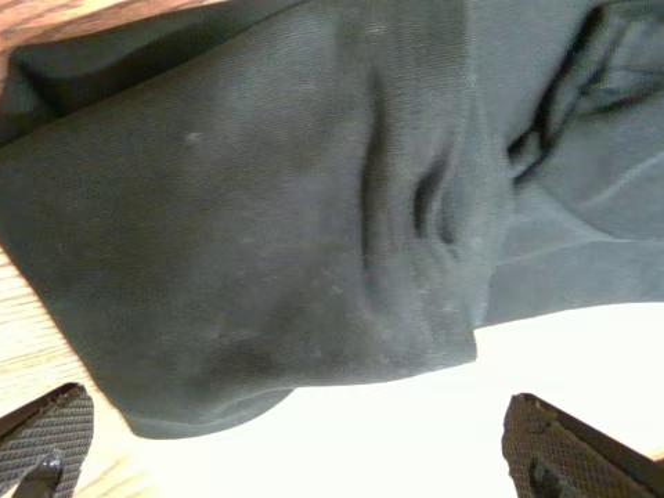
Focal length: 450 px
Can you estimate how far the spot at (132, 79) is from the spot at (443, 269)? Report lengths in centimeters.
14.4 cm

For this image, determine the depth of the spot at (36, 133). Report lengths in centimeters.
14.5 cm

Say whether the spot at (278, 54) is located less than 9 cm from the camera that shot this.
No

